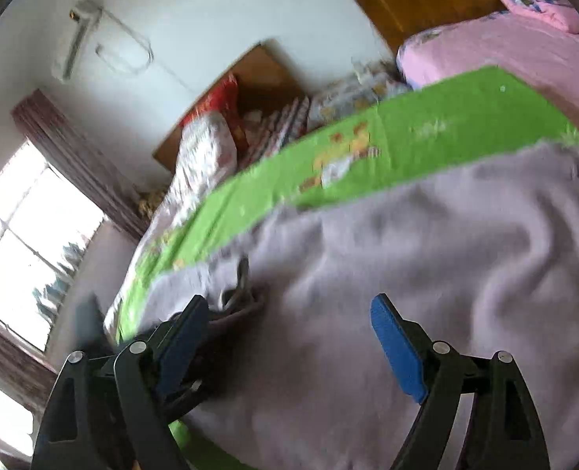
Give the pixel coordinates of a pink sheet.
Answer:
(526, 46)

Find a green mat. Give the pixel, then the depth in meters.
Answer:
[447, 109], 0.254 meters

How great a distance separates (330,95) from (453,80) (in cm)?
102.0

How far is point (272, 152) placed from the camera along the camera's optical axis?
3.619 feet

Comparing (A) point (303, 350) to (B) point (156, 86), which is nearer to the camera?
(A) point (303, 350)

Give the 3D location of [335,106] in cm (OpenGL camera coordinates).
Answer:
(22.1, 62.4, -104.7)

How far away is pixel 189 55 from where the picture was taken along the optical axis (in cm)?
123.6

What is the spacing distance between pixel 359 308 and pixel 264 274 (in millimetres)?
119

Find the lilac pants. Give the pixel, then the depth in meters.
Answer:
(388, 250), 0.193 meters

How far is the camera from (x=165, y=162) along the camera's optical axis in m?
2.048

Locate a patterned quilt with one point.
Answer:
(203, 160)

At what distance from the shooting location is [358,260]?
0.206 m

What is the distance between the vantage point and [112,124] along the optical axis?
1767 millimetres

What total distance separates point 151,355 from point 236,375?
16.0 cm

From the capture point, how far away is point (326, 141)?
391 millimetres

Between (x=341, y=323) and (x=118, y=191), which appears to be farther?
(x=118, y=191)

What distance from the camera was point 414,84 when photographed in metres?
0.760

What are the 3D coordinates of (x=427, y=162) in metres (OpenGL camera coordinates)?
(0.153, 0.081, -0.232)

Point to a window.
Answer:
(34, 250)

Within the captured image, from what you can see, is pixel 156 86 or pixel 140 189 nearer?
pixel 156 86

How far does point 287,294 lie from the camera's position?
22.8 centimetres

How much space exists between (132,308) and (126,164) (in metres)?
2.339
